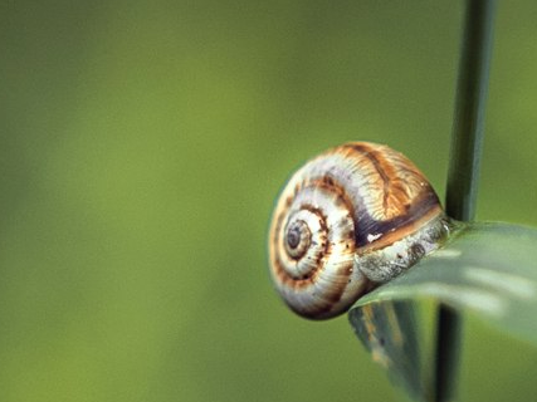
**From the camera, how far is the brown snail shell near (351, 226)? Reply in plain English.**
It's about 0.101 m away.

**From the camera, how far is pixel (340, 176)? Reply in plain English.**
It's about 0.104 m away.

**From the camera, how far is pixel (508, 288)? Reply in plain English.**
It's about 0.070 m away.

**If I drew a straight line from the brown snail shell near (351, 226) to pixel (340, 176), how long would it be? Reply in plain English.**
Around 0.005 m.

